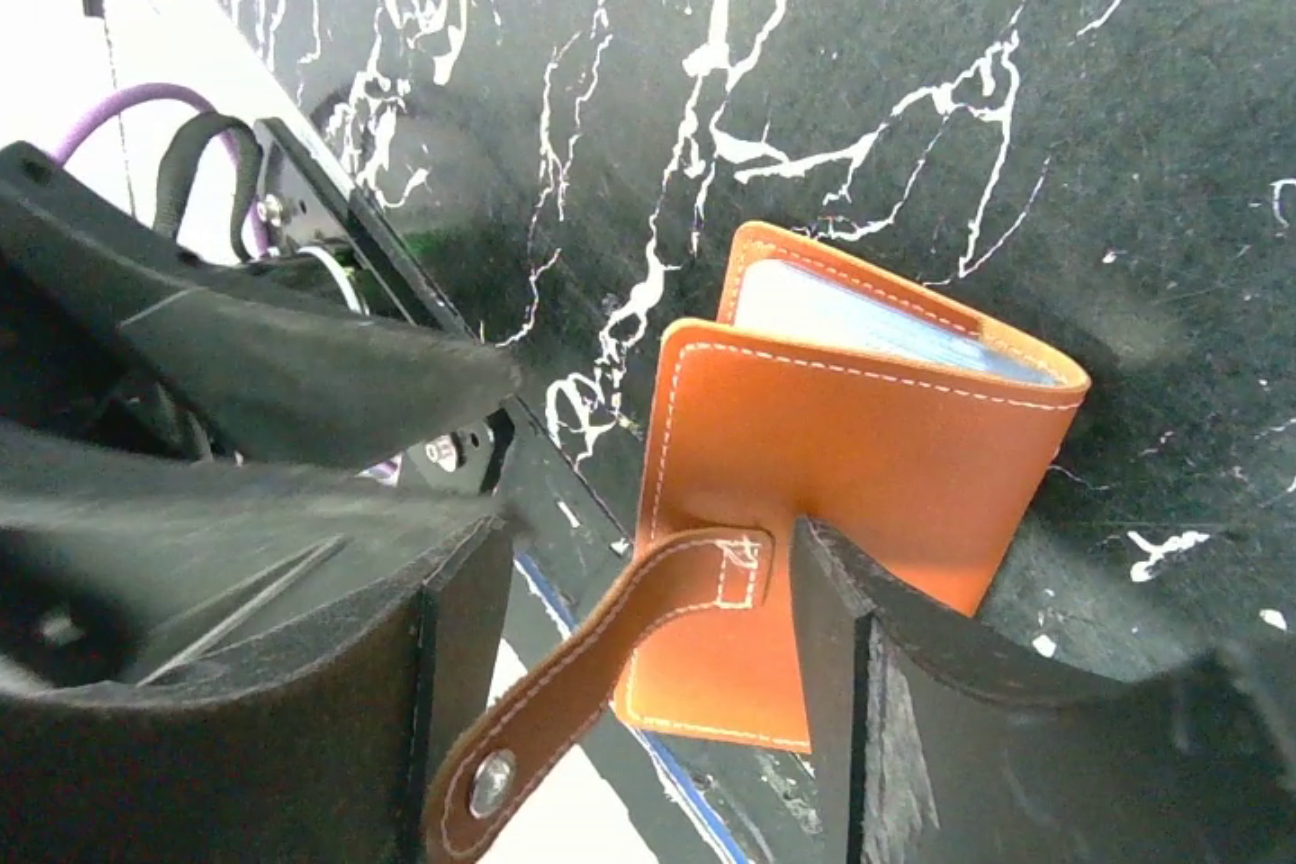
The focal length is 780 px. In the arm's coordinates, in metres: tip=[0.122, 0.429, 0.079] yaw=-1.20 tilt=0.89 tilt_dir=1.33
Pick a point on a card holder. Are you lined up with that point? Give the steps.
Card holder: pixel (816, 422)
Where the gripper would land if lowered vertically: (827, 442)
Offset right in the picture ≈ 0.027 m
Offset up in the picture ≈ 0.026 m
Picture right, in the arm's axes = (cos(yaw), sin(yaw)) = (cos(-1.20), sin(-1.20)) = (0.362, -0.932)
Picture up, in the arm's axes = (-sin(yaw), cos(yaw)) = (0.932, 0.362)
Move = offset right * picture right + offset up * picture up = 0.027 * (0.362, -0.932) + 0.026 * (0.932, 0.362) = (0.034, -0.016) m
Goal = tip + move = (0.122, 0.429) + (0.034, -0.016) = (0.156, 0.413) m
Length of the move = sqrt(0.034^2 + (-0.016)^2) = 0.038 m
Lined up (within 0.02 m)? 0.038 >= 0.02, so no
